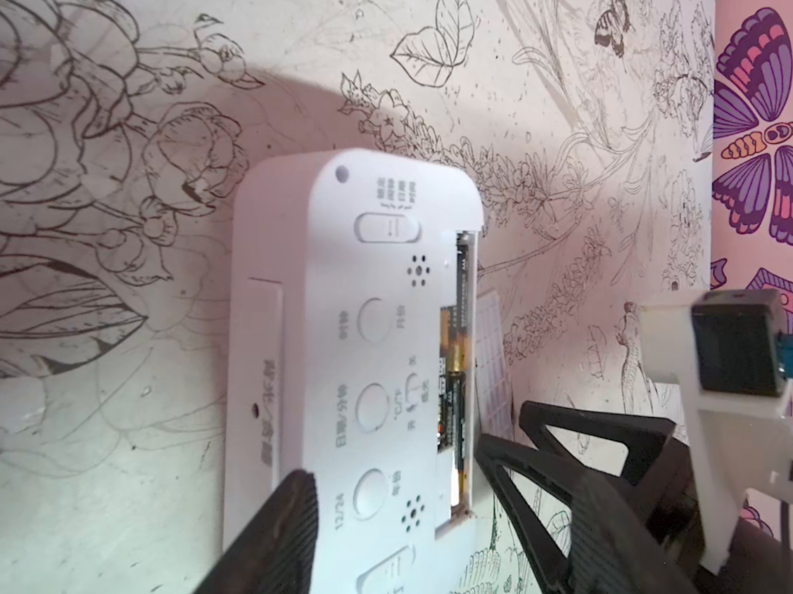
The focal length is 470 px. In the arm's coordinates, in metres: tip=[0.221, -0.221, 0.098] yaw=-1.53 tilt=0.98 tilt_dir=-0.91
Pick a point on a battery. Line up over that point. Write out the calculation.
Battery: at (453, 357)
Going straight down, the gripper lands at: (330, 448)
Error right in the picture ≈ 0.050 m
Error up in the picture ≈ 0.013 m
Picture right, in the arm's axes = (cos(yaw), sin(yaw)) = (cos(-1.53), sin(-1.53)) = (0.041, -0.999)
Picture up, in the arm's axes = (-sin(yaw), cos(yaw)) = (0.999, 0.041)
Move = error right · picture right + error up · picture up = 0.050 · (0.041, -0.999) + 0.013 · (0.999, 0.041) = (0.015, -0.049) m
Target = tip + move = (0.221, -0.221) + (0.015, -0.049) = (0.236, -0.270) m
Length of the move = √(0.015² + (-0.049)²) = 0.051 m
Lined up to begin with (within 0.02 m)? 0.051 ≥ 0.02, so no
